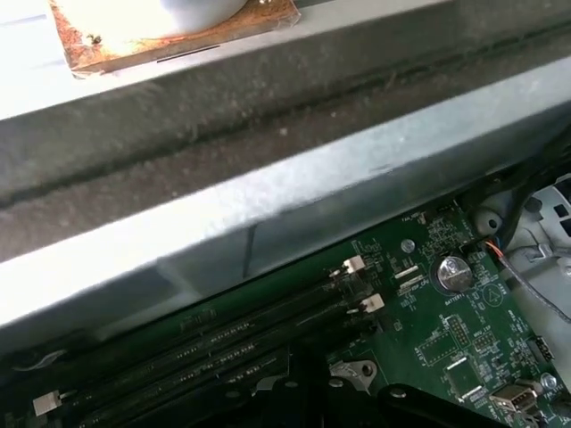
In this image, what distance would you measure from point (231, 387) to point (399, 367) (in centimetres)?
11.1

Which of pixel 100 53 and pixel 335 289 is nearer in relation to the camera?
pixel 335 289

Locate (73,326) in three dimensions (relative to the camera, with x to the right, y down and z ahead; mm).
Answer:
(-83, 42, 136)

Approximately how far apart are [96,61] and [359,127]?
0.236m

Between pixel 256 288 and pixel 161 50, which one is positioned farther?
pixel 161 50

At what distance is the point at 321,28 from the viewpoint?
0.259 m

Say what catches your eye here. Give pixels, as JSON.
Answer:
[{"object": "grey case wall", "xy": [268, 224]}]

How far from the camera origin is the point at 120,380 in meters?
0.158

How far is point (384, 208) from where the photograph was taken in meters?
0.165

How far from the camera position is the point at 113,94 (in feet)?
0.115

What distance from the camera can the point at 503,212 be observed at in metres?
0.231

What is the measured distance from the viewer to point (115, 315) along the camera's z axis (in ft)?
0.480

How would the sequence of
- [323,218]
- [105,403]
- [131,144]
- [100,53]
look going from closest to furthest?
1. [131,144]
2. [323,218]
3. [105,403]
4. [100,53]

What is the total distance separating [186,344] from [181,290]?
0.119 feet

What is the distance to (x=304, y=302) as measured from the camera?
17.8 cm

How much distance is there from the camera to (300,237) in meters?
0.140

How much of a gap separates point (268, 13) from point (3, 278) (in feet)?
0.864

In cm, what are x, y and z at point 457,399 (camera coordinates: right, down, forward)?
(8.6, 9.2, 17.6)
